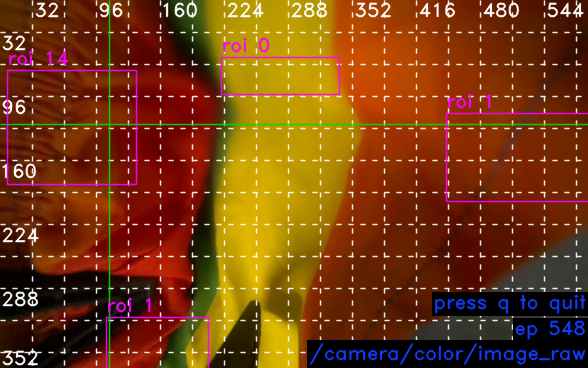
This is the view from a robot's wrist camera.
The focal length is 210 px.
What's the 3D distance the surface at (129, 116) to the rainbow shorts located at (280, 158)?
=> About 0.067m
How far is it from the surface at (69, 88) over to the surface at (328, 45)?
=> About 0.096m
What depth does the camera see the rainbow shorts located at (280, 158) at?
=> About 0.093m
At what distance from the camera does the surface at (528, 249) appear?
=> About 0.064m
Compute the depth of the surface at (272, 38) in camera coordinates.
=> About 0.084m
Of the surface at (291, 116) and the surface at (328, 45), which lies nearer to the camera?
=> The surface at (328, 45)
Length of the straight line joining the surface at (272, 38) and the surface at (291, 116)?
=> About 0.030m
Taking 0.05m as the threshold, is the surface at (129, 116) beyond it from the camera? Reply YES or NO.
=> YES
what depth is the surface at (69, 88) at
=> About 0.076m
